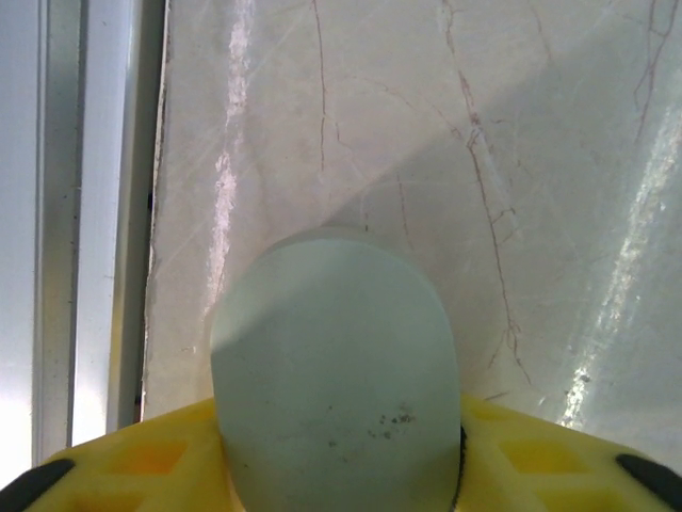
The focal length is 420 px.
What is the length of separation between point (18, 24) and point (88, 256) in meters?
0.048

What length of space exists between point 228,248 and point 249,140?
0.075 feet

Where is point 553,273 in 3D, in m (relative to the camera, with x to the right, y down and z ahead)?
(0.045, 0.003, 0.086)

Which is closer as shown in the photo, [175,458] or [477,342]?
[175,458]

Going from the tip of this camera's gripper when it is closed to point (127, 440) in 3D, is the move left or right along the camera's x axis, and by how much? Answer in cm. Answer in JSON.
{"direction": "left", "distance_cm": 3.7}

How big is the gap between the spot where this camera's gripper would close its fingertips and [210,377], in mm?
31

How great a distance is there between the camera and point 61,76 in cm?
8.4

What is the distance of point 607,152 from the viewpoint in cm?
8.0

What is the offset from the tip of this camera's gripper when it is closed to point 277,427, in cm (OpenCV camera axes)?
(-1.1, -0.7, -2.3)

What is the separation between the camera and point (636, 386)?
89 mm

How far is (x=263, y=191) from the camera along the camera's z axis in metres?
0.086

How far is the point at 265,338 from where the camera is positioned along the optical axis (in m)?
0.068

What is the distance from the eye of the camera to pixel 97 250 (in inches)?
3.56

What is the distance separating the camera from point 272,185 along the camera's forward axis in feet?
0.281

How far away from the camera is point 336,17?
79 millimetres

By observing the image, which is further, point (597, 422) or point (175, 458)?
point (597, 422)

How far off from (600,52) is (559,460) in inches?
2.87

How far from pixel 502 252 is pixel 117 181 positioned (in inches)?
3.20

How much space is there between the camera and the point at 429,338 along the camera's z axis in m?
0.066

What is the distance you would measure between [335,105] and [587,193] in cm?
5.3

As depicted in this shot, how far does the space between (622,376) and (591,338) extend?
11 millimetres

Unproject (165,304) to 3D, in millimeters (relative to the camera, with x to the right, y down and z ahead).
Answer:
(-38, 10, 92)

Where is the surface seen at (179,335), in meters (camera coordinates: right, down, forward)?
(-0.035, 0.017, 0.093)
